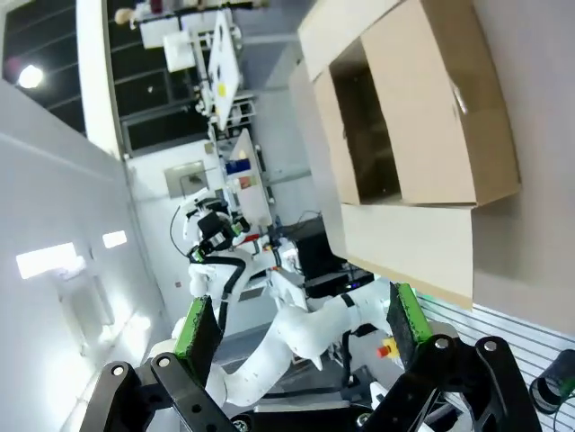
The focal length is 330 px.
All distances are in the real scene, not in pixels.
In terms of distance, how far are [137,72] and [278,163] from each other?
118.31 inches

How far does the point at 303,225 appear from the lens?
2.487m

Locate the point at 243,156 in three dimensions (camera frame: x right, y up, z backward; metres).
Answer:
(-0.266, 0.415, -1.962)

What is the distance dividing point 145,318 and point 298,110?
352.0 cm

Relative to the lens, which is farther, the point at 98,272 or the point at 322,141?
the point at 98,272

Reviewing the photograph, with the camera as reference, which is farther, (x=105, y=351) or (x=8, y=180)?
(x=105, y=351)

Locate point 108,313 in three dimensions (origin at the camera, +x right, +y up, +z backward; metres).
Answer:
(-1.658, -0.824, -2.650)

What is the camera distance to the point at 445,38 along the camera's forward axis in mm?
294

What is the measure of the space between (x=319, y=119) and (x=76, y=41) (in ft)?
16.989

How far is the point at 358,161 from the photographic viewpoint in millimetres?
640

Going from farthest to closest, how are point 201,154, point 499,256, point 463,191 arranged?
1. point 201,154
2. point 499,256
3. point 463,191

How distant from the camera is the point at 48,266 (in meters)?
1.866

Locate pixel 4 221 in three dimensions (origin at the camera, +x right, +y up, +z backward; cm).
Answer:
(-172.1, 1.5, -145.7)

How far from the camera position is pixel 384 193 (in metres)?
0.647

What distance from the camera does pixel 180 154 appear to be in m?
5.271

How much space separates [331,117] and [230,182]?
144.4 centimetres

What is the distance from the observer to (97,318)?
2.384m

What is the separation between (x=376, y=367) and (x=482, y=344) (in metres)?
3.393

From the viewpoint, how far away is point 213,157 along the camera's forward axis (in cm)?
539.6

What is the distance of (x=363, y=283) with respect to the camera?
237.6cm

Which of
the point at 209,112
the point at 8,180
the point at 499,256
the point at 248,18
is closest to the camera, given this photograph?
the point at 499,256

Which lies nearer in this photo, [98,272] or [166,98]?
[98,272]

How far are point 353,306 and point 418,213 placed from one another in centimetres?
54.4
